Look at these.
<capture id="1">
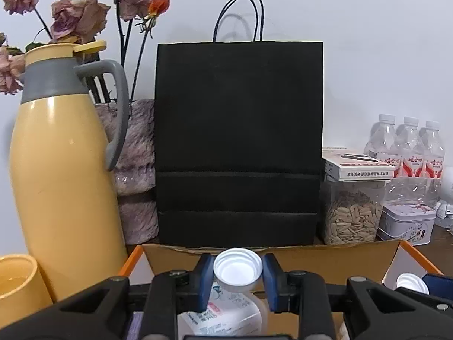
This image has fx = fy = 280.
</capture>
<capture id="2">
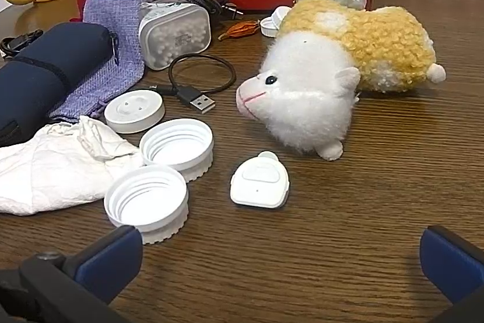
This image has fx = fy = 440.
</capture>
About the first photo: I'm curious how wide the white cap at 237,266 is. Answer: 24 mm
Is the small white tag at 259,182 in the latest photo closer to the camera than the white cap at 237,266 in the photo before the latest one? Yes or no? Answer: No
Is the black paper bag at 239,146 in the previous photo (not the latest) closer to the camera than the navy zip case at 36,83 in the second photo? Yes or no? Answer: No
